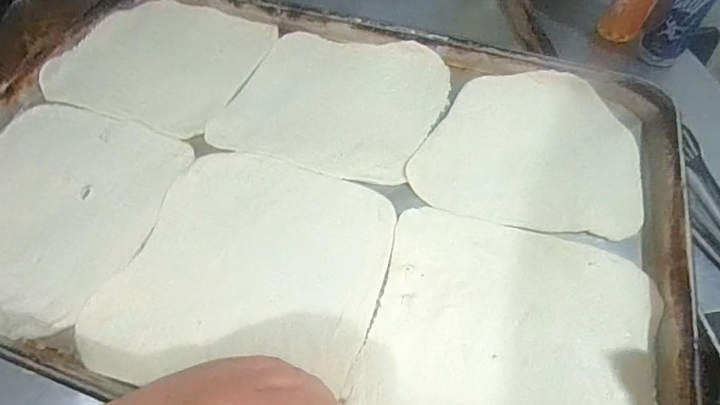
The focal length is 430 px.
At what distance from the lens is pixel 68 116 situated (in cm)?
40.4

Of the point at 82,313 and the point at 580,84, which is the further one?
the point at 580,84

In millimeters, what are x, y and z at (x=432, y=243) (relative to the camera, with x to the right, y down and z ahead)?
(57, 32, 338)

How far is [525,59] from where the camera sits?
0.435 metres

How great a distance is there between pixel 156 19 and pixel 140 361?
38.9 centimetres

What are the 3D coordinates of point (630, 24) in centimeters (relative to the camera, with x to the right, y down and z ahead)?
(49.8, -32.8, 79.7)

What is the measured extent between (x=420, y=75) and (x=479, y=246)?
195 mm

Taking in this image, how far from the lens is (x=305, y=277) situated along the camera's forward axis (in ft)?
1.048

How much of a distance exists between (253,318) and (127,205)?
5.98 inches

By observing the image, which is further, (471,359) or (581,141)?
(581,141)

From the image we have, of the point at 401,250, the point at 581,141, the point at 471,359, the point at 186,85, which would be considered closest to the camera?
the point at 471,359

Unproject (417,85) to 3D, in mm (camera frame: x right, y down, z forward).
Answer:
(58, -117, 434)

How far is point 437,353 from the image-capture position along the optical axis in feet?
0.969

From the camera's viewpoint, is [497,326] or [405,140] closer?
[497,326]

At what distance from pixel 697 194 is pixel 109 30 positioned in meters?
0.789

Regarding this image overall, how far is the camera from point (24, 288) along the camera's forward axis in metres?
0.319

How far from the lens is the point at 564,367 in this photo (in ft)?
0.938

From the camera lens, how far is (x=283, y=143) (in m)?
0.397

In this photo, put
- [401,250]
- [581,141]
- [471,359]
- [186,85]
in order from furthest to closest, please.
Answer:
[186,85], [581,141], [401,250], [471,359]

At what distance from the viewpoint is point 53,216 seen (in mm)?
352

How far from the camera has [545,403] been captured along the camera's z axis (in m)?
0.275

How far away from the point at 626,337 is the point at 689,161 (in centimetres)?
48.1

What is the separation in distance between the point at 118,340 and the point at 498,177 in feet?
1.046
